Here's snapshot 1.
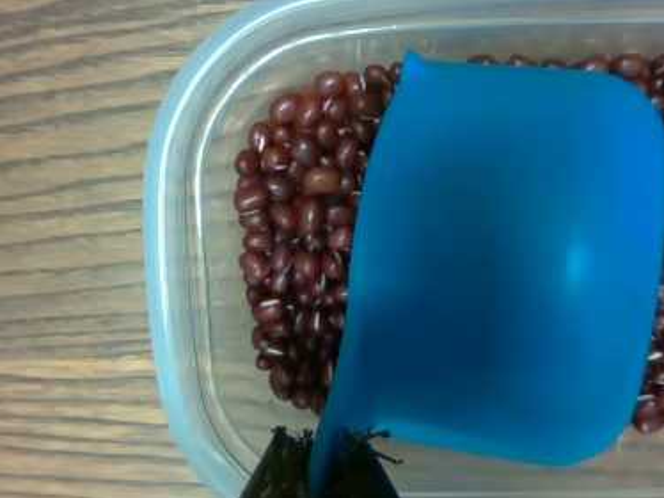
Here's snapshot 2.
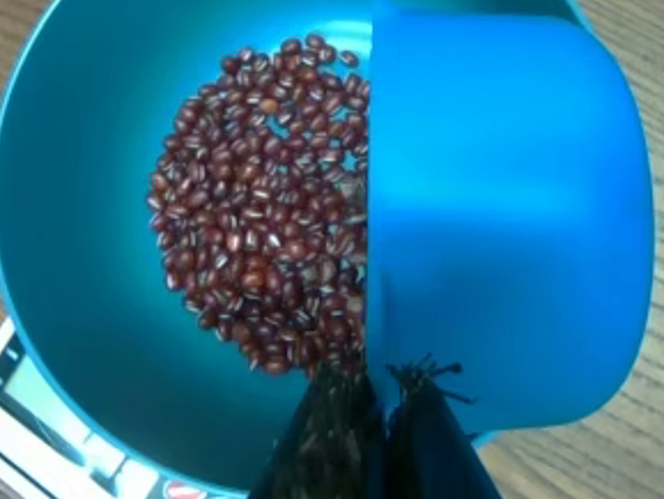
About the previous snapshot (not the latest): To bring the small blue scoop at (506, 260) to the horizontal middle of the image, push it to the left.
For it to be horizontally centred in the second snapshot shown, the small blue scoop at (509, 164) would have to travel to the left.
